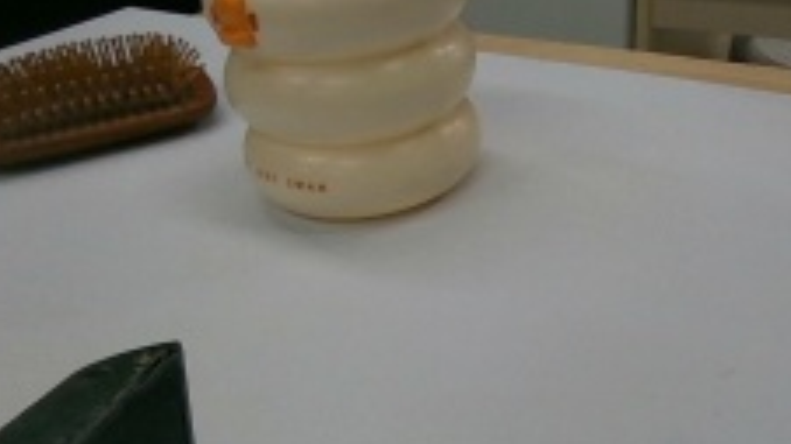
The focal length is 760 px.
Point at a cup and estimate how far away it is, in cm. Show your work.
Position in the image: (351, 64)
Edge pixels: (224, 81), (475, 59)
Size in the image = sqrt((475 - 224)**2 + (81 - 59)**2) = 252 px
Physical size ~ 9.8 cm
Depth = focal length * physical size / size in the image = 760 * 9.8 / 252 = 29.6 cm
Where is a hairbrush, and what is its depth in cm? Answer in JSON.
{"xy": [78, 96], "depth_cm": 39.5}
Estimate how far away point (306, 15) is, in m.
0.259
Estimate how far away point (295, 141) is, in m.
0.292
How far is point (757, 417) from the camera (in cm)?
20.8
